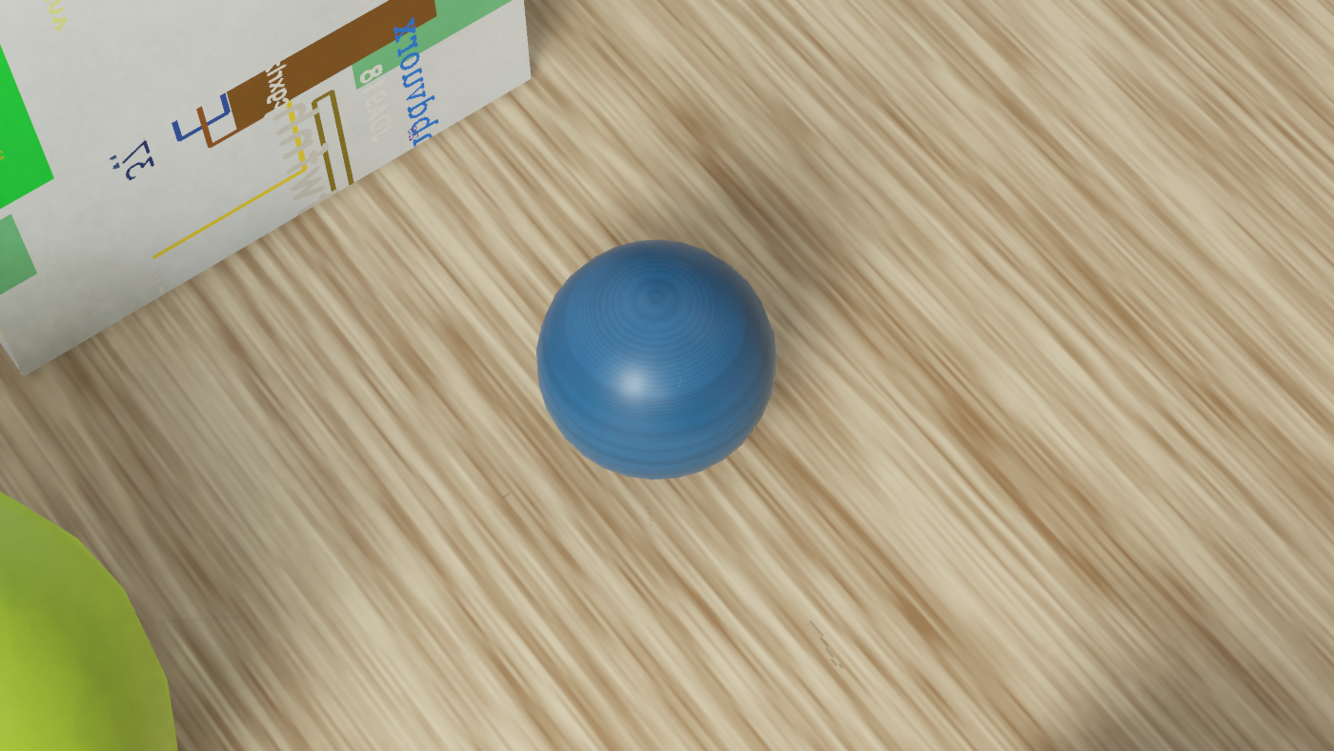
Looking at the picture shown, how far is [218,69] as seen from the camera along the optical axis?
0.339 meters

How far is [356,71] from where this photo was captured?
36.0 centimetres

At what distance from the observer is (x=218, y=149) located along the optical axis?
1.158 ft

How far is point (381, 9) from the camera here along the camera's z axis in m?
0.352

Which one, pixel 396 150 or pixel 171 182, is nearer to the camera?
pixel 171 182

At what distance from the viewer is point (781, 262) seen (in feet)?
1.229

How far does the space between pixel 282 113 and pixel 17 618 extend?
10.0 cm

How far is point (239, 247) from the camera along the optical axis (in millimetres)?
375

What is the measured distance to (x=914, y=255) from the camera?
37.5 cm

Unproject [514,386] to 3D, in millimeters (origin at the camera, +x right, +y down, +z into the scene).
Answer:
(-22, 2, 365)

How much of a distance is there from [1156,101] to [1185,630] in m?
0.090

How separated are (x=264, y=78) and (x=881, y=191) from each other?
9.6cm

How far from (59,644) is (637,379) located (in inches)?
3.39

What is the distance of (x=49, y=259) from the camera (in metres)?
0.348

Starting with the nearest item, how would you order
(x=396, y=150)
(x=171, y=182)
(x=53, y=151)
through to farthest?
1. (x=53, y=151)
2. (x=171, y=182)
3. (x=396, y=150)

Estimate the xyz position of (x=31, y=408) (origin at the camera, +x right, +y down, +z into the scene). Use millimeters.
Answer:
(-93, 5, 363)

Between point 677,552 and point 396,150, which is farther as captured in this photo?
point 396,150

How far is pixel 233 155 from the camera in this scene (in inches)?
14.03

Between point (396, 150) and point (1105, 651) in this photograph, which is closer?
point (1105, 651)

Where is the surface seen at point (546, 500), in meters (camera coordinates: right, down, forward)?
(-0.017, 0.018, 0.355)

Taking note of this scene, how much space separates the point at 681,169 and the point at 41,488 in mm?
107

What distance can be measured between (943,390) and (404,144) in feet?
0.299

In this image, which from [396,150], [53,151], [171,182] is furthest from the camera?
[396,150]
